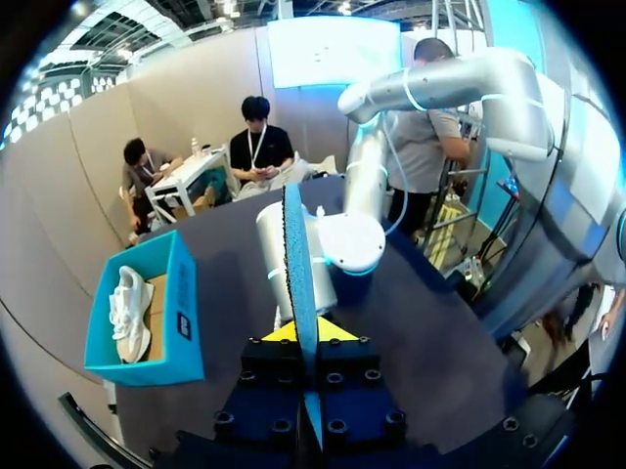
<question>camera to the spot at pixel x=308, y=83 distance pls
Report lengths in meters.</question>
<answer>1.288</answer>
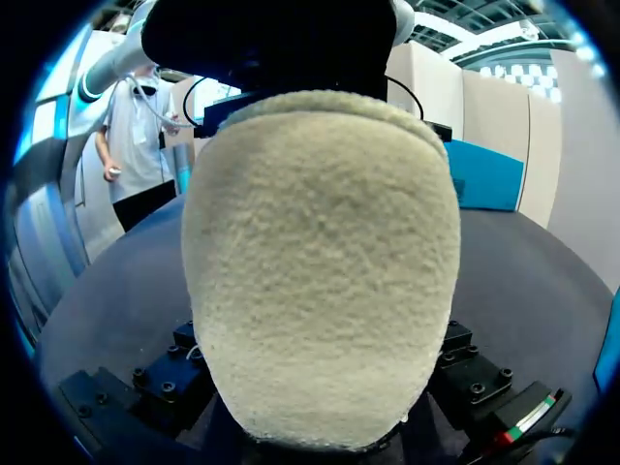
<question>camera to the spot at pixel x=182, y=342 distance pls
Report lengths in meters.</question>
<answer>0.061</answer>
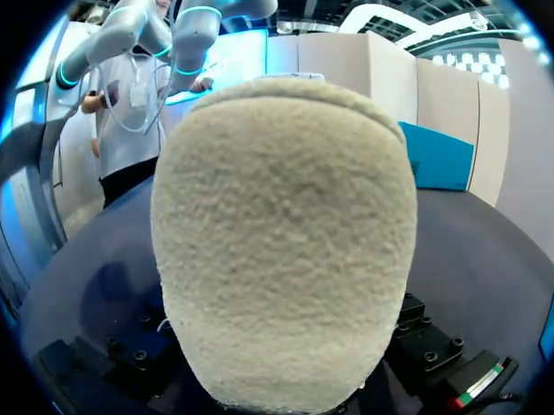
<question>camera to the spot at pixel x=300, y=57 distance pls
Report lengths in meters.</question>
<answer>1.463</answer>
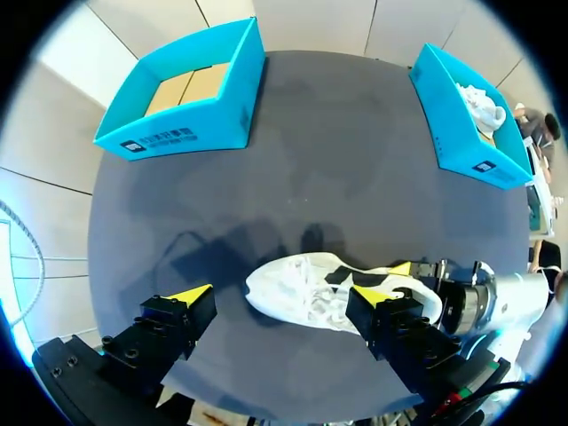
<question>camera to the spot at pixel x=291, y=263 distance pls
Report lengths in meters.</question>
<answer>0.239</answer>
